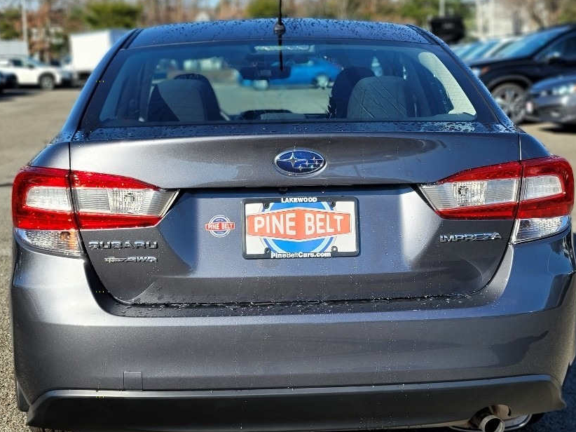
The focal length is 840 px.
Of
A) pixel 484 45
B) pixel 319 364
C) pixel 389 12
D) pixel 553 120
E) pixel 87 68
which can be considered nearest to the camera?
pixel 319 364

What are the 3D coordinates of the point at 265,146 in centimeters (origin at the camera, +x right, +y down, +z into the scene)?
(-6, -20, 242)

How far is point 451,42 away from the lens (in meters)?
39.0

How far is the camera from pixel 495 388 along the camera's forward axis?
242 centimetres

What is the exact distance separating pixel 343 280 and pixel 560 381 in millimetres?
761

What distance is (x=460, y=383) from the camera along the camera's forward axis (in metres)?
2.39

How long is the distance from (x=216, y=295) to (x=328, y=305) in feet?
1.06

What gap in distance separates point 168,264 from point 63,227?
0.33 meters

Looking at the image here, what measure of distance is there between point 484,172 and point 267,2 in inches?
2209

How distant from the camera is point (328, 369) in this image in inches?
93.0

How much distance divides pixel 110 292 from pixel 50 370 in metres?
0.28

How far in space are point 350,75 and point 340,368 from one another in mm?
1262

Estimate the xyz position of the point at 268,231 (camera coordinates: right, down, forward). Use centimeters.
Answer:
(-6, 4, 243)

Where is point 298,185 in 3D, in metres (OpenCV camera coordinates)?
(0.03, -0.09, 2.41)

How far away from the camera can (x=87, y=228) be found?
8.01 ft

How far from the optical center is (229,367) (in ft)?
7.73

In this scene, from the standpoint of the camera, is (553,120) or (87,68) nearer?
(553,120)

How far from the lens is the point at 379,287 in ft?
7.98

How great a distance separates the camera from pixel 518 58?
15.8 meters

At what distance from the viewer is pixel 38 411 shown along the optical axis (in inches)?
97.8

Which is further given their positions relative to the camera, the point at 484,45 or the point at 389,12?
the point at 389,12

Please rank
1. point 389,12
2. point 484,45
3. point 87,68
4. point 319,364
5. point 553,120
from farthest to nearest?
1. point 389,12
2. point 87,68
3. point 484,45
4. point 553,120
5. point 319,364

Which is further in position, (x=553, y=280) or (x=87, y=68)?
(x=87, y=68)
